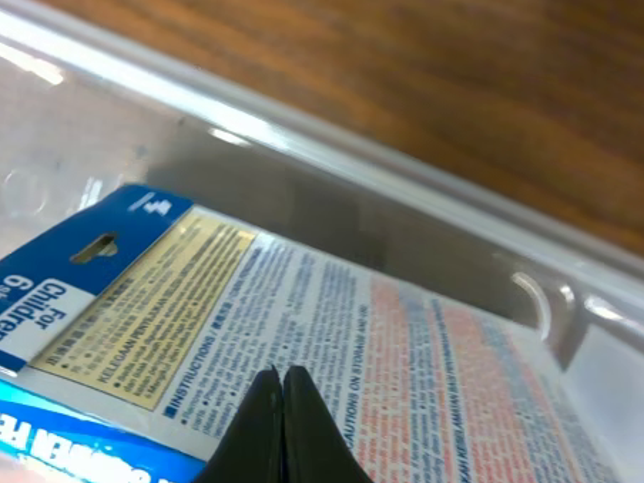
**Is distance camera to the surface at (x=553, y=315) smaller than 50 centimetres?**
yes

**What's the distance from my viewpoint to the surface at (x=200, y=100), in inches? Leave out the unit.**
7.1

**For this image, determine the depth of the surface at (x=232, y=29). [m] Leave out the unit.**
0.176

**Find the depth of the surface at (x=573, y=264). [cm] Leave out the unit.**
19.1

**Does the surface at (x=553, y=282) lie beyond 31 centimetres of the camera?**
no

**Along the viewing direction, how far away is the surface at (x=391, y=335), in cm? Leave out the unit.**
14.4

